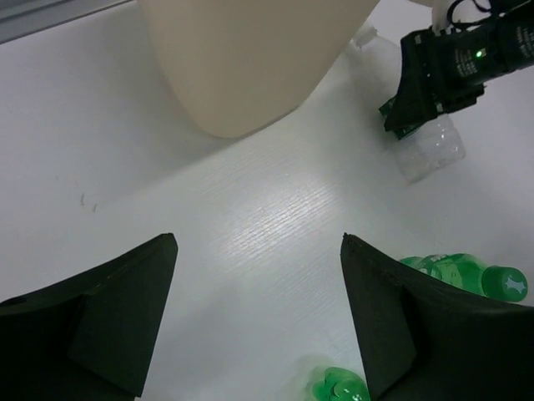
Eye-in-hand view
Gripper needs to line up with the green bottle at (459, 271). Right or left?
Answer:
right
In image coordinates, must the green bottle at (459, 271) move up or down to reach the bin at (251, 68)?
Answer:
up
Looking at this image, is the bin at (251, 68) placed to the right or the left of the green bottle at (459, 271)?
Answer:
left
